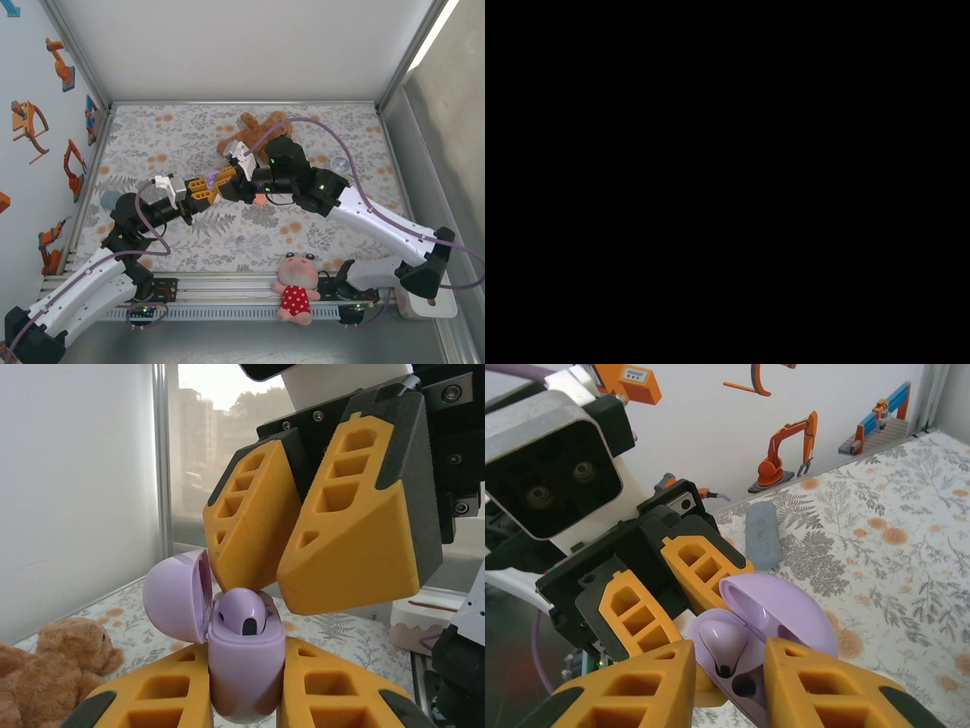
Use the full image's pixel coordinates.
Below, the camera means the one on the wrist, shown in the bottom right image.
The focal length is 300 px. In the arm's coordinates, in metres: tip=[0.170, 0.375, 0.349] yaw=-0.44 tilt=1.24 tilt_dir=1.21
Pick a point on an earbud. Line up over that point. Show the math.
Earbud: at (722, 640)
Where the gripper would land: (730, 654)
Gap right in the image ≈ -0.003 m
Gap up in the image ≈ 0.004 m
Image right, in the arm's axes = (cos(yaw), sin(yaw)) = (cos(-0.44), sin(-0.44)) = (0.905, -0.426)
Image up, in the arm's axes = (-sin(yaw), cos(yaw)) = (0.426, 0.905)
Move = gap right × image right + gap up × image up = -0.003 × (0.905, -0.426) + 0.004 × (0.426, 0.905) = (-0.001, 0.005) m
Target = tip + move = (0.170, 0.375) + (-0.001, 0.005) = (0.169, 0.380) m
Length of the move = √((-0.001)² + 0.005²) = 0.005 m
Already lined up (within 0.02 m)? 0.005 < 0.02, so yes
